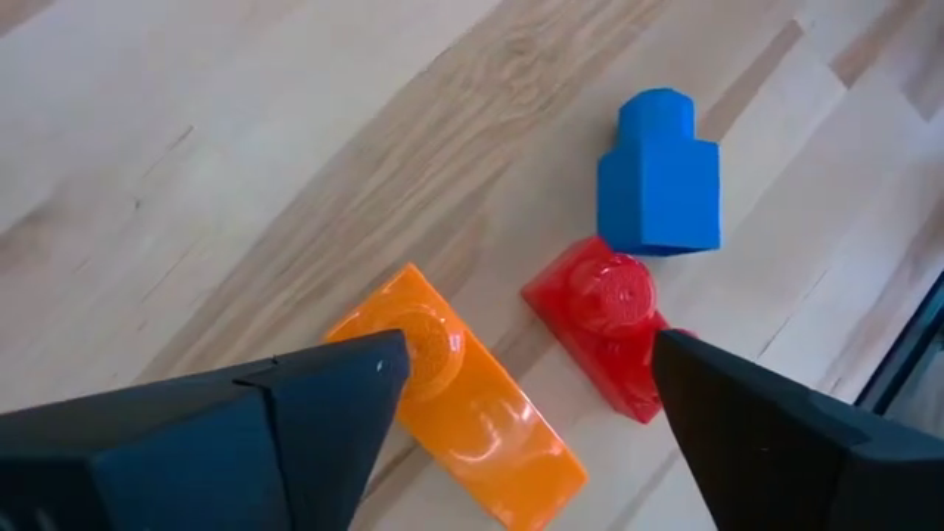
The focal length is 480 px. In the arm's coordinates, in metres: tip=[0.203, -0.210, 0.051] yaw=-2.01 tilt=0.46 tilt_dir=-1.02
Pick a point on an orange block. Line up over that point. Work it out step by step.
Orange block: pixel (459, 391)
Spot straight below the gripper: (461, 329)
Offset right in the image ≈ -0.008 m
Offset up in the image ≈ -0.015 m
Image right, in the arm's axes = (cos(yaw), sin(yaw)) = (cos(-2.01), sin(-2.01)) = (-0.425, -0.905)
Image up, in the arm's axes = (-sin(yaw), cos(yaw)) = (0.905, -0.425)
Move = offset right × image right + offset up × image up = -0.008 × (-0.425, -0.905) + (-0.015) × (0.905, -0.425) = (-0.010, 0.014) m
New position = tip + move = (0.203, -0.210) + (-0.010, 0.014) = (0.193, -0.196) m
Length of the move = √((-0.010)² + 0.014²) = 0.017 m
Lined up already (within 0.02 m)? 0.017 < 0.02, so yes
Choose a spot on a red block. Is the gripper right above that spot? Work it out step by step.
Red block: pixel (608, 328)
Spot straight below the gripper: (461, 329)
Offset right in the image ≈ 0.040 m
Offset up in the image ≈ 0.001 m
Image right, in the arm's axes = (cos(yaw), sin(yaw)) = (cos(-2.01), sin(-2.01)) = (-0.425, -0.905)
Image up, in the arm's axes = (-sin(yaw), cos(yaw)) = (0.905, -0.425)
Move = offset right × image right + offset up × image up = 0.040 × (-0.425, -0.905) + 0.001 × (0.905, -0.425) = (-0.016, -0.037) m
New position = tip + move = (0.203, -0.210) + (-0.016, -0.037) = (0.187, -0.247) m
Length of the move = √((-0.016)² + (-0.037)²) = 0.040 m
Lined up (within 0.02 m)? 0.040 ≥ 0.02, so no
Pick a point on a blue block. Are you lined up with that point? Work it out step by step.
Blue block: pixel (660, 176)
Spot straight below the gripper: (461, 329)
Offset right in the image ≈ 0.061 m
Offset up in the image ≈ 0.051 m
Image right, in the arm's axes = (cos(yaw), sin(yaw)) = (cos(-2.01), sin(-2.01)) = (-0.425, -0.905)
Image up, in the arm's axes = (-sin(yaw), cos(yaw)) = (0.905, -0.425)
Move = offset right × image right + offset up × image up = 0.061 × (-0.425, -0.905) + 0.051 × (0.905, -0.425) = (0.020, -0.077) m
New position = tip + move = (0.203, -0.210) + (0.020, -0.077) = (0.223, -0.287) m
Length of the move = √(0.020² + (-0.077)²) = 0.080 m
Lined up (within 0.02 m)? 0.080 ≥ 0.02, so no
